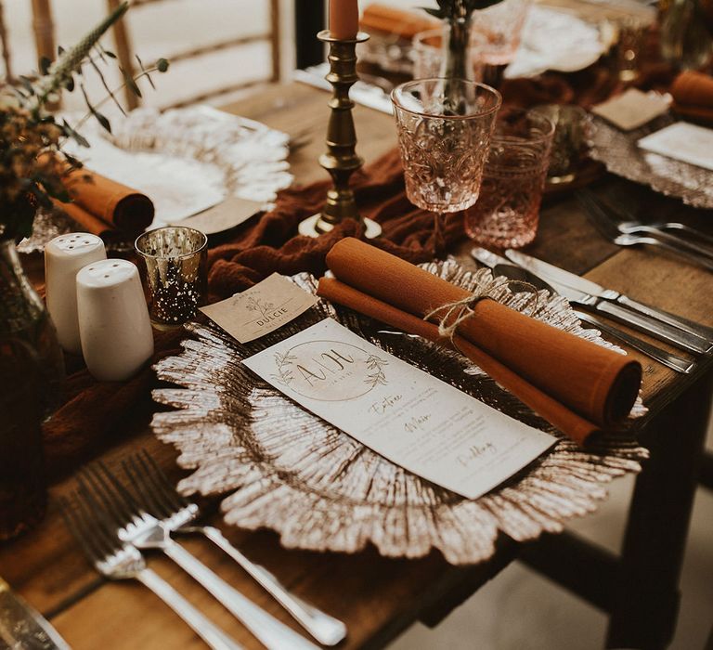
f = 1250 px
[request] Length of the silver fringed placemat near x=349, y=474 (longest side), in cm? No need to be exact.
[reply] 29 centimeters
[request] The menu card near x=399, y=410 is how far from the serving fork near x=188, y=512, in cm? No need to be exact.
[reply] 15 centimeters
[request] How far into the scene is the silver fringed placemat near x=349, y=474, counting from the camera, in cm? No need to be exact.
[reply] 75 centimeters
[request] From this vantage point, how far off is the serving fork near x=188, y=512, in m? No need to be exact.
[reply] 0.74 meters
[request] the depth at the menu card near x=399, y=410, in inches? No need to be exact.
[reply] 32 inches
